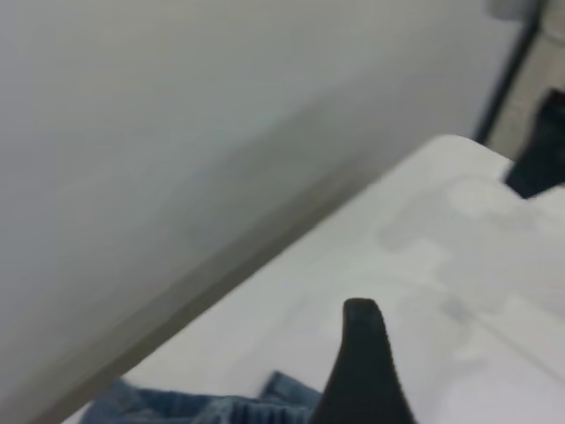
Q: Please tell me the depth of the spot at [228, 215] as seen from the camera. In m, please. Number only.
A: 0.496
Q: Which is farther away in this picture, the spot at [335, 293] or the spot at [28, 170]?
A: spot at [335, 293]
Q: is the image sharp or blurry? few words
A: Blurry, soft focus throughout
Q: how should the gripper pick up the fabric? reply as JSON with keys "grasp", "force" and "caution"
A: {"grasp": "pinch a raised fold", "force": "light to moderate", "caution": "it's partly out of frame, so get a fuller view first and check that it's loose"}
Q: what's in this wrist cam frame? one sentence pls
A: A tilted, blurry view of a white surface beside a plain grey wall, with crumpled dark blue fabric and a dark finger-like shape at the bottom edge and another dark object at the right edge.
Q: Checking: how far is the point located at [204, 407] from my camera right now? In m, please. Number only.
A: 0.357
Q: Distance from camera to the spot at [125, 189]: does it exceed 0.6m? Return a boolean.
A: False
